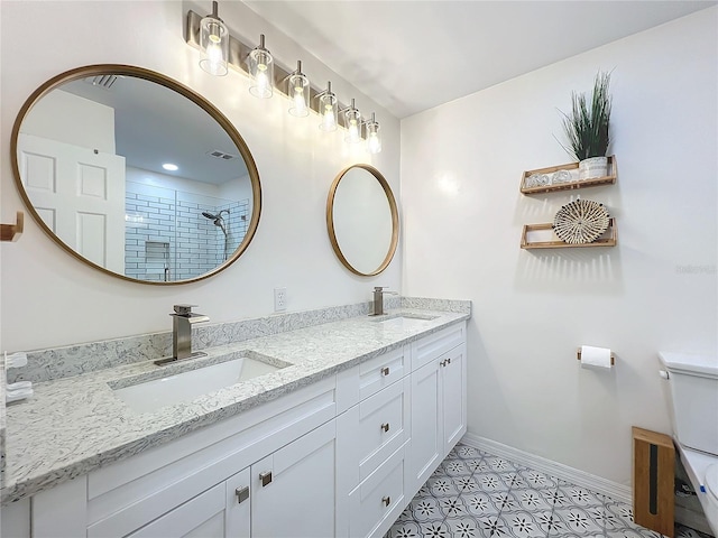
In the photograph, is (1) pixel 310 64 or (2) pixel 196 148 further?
(1) pixel 310 64

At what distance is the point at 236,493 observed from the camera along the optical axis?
0.76 m

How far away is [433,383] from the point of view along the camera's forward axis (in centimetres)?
167

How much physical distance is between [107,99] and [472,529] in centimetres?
227

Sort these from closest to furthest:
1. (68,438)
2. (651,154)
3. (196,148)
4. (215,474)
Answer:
(68,438) → (215,474) → (196,148) → (651,154)

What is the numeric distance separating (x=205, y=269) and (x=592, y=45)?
2.28 meters

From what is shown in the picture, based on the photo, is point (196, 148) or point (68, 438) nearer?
point (68, 438)

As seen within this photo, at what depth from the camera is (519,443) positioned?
192 cm

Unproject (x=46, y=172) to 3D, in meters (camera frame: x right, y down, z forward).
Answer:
(-0.93, -0.29, 0.91)

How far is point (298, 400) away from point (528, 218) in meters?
1.68

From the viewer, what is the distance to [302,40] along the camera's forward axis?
5.29 ft

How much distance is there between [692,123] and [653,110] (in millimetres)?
170

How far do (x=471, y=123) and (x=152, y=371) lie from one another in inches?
88.4

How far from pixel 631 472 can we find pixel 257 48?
2729 mm

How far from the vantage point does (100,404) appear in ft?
2.47

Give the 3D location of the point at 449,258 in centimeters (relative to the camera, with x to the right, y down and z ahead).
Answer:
(64, -8, 219)

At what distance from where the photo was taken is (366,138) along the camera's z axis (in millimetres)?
1967

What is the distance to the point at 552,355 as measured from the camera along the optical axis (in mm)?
1803

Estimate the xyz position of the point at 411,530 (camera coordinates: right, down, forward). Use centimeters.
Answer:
(24, 121, 142)

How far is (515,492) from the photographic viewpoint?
1656 millimetres

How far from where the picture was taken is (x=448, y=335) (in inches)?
72.9

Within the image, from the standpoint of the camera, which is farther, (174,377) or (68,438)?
(174,377)

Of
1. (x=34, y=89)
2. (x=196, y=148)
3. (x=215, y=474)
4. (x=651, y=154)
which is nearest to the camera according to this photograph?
(x=215, y=474)
